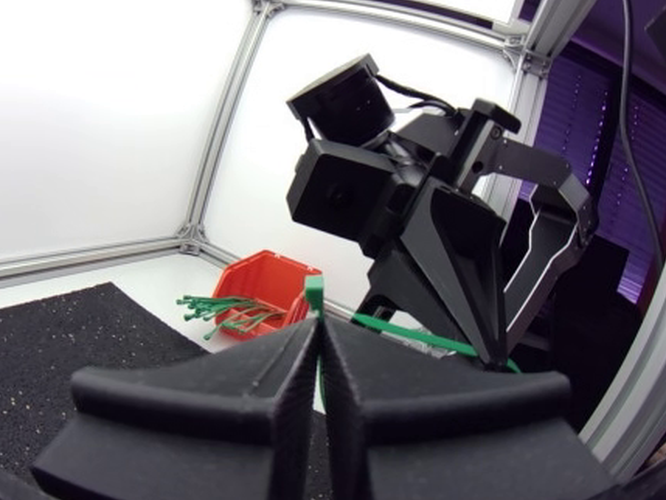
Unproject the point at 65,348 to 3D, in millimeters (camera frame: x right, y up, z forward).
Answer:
(-371, -146, 376)

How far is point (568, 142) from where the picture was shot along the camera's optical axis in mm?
2076

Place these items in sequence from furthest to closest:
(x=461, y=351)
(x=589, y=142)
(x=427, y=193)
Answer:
(x=589, y=142) > (x=427, y=193) > (x=461, y=351)

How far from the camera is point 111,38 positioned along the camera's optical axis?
0.484 meters

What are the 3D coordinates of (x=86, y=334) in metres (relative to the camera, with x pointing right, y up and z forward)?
(-0.370, -0.135, 0.427)

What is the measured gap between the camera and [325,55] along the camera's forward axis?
800mm

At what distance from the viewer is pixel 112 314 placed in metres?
0.508

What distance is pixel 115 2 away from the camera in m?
0.447

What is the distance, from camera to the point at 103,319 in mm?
483

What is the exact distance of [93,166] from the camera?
23.27 inches

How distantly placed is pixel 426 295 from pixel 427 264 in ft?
0.044

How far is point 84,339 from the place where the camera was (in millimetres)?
417

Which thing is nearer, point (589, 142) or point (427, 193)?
point (427, 193)

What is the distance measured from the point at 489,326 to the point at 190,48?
0.856 meters

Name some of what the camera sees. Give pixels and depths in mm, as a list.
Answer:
- red box (280, 270): 769 mm

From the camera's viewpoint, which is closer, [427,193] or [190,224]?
[427,193]

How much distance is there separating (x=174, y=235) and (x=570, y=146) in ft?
8.458
